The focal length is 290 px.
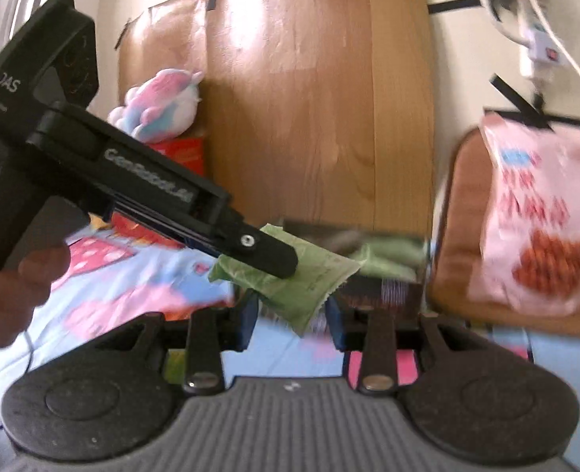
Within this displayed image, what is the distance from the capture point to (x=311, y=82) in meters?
0.403

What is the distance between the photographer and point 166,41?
1.648 ft

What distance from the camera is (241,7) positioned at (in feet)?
1.340

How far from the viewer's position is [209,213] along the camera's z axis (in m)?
0.099

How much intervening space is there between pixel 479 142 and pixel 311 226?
0.262 meters

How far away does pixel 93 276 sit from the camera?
388 mm

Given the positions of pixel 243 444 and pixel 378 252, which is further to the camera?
pixel 378 252

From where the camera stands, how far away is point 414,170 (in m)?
0.387

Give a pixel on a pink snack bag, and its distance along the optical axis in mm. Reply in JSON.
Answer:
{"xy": [536, 209], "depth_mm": 245}

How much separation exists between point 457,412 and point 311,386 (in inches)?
1.20

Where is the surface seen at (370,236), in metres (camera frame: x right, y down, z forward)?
(0.099, 0.002, 0.354)

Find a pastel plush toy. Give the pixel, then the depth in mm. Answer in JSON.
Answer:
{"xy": [163, 102], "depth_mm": 422}

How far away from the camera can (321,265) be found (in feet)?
0.449

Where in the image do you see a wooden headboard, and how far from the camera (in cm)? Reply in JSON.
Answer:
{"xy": [298, 110], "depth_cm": 43.2}

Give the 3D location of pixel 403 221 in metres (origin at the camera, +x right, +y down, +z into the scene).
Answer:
(0.173, -0.021, 0.430)

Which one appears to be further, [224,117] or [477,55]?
[224,117]

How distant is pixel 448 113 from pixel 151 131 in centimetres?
46.2

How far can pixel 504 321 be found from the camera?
260 mm

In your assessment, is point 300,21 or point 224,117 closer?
point 300,21

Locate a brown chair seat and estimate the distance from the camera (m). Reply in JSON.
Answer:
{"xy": [460, 248], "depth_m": 0.385}

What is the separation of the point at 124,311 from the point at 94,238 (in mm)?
329
